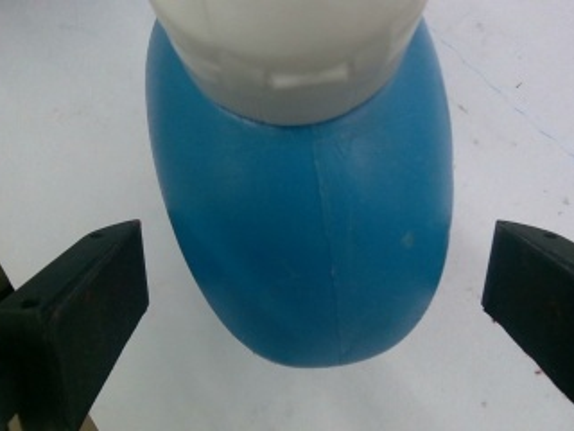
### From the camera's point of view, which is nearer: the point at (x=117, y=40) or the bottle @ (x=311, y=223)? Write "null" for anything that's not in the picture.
Should be the bottle @ (x=311, y=223).

